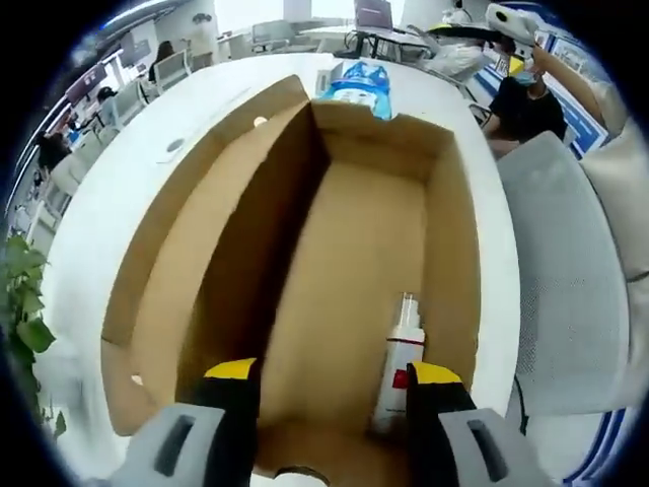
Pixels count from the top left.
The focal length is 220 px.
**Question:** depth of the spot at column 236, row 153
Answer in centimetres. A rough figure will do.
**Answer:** 18

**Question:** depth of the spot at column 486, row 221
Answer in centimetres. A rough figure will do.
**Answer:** 23

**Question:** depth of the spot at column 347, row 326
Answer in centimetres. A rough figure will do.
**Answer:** 18

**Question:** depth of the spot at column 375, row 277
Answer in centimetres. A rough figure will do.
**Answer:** 19

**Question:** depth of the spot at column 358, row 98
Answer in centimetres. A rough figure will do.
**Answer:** 26

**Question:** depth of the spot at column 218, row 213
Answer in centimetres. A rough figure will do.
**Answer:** 12

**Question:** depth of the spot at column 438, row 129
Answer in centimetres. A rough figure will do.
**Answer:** 16

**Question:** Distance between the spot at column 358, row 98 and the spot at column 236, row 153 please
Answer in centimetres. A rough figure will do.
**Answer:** 21

